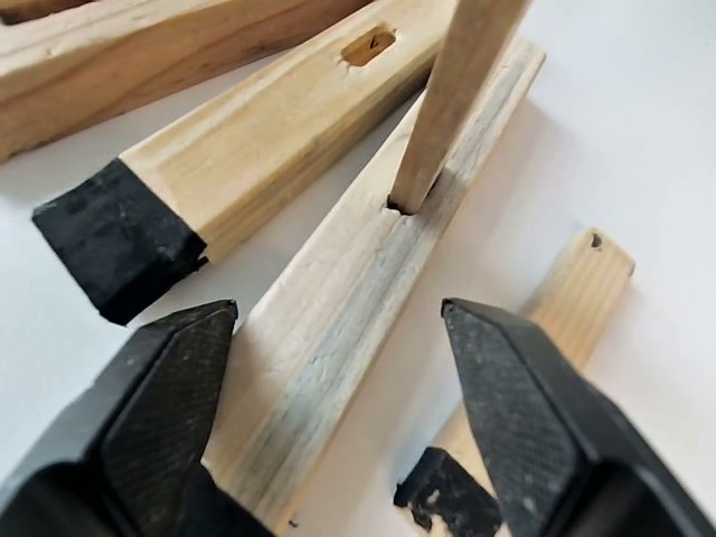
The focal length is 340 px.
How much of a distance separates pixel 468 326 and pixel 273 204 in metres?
0.075

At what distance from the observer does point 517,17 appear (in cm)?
5.6

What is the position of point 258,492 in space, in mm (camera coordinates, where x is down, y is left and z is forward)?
(48, 21, 80)

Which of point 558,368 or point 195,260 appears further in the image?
point 195,260

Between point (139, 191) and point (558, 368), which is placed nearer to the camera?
point (558, 368)

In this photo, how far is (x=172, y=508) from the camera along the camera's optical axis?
0.066 metres

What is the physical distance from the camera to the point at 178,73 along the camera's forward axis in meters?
0.124

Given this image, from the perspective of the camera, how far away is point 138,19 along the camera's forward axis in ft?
0.347

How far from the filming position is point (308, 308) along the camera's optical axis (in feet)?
0.320

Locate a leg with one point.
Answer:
(348, 274)

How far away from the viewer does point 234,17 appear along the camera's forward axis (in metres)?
0.122

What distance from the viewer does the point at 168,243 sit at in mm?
92

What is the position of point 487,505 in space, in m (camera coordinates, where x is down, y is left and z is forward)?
(0.061, -0.039, 0.096)

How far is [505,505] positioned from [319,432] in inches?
1.71

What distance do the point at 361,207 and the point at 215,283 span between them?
0.054m

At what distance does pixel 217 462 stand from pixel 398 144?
0.114 meters

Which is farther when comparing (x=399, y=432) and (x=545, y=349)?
(x=399, y=432)

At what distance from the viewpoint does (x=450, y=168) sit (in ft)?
0.405

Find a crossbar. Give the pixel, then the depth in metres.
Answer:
(458, 77), 0.066 metres
